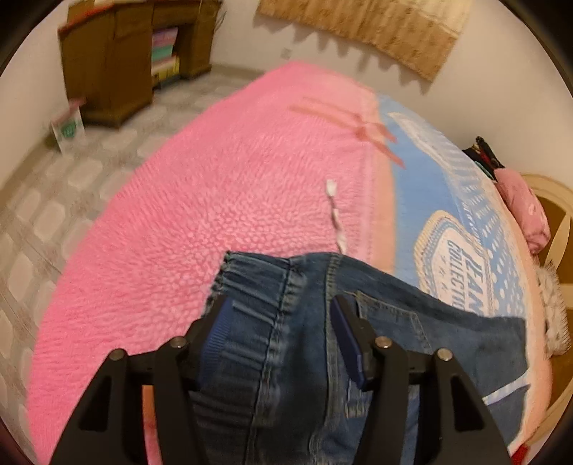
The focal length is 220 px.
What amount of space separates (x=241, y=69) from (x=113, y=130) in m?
1.274

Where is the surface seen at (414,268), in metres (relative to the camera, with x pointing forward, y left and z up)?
(0.285, -0.203, -0.037)

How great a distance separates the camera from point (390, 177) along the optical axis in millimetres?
364

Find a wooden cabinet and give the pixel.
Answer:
(107, 72)

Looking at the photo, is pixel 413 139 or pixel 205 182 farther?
pixel 413 139

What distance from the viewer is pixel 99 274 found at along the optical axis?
0.532 ft

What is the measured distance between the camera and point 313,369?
5.79 inches

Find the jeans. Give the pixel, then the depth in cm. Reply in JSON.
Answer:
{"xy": [272, 286], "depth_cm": 17.3}

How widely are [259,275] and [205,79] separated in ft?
6.611

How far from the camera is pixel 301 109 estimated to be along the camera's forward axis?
386 millimetres

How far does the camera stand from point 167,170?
24.4cm

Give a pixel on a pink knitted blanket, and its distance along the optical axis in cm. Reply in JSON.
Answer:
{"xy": [179, 215], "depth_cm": 21.3}

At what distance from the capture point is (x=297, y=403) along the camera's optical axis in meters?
0.132

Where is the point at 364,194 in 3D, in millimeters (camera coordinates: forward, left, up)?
(302, -125, 73)

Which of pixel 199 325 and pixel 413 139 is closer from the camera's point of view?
pixel 199 325

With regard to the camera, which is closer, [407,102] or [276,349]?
[276,349]

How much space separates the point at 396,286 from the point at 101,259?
0.331m

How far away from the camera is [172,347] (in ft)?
0.217

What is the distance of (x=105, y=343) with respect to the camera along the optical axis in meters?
0.133

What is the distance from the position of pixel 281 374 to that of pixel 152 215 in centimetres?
19.9
